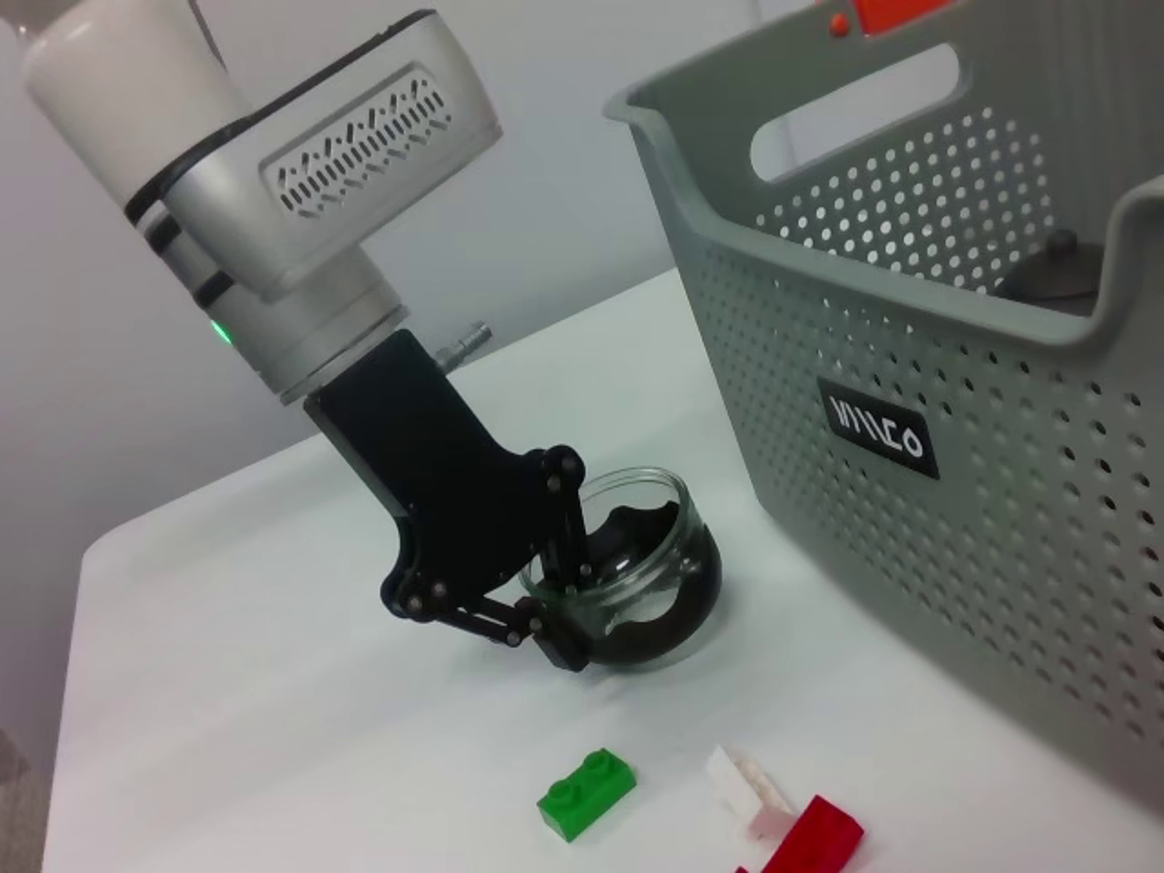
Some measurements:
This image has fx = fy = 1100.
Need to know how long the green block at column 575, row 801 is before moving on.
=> 3.2 cm
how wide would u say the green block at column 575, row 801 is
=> 1.7 cm
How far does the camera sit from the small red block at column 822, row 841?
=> 32.4 cm
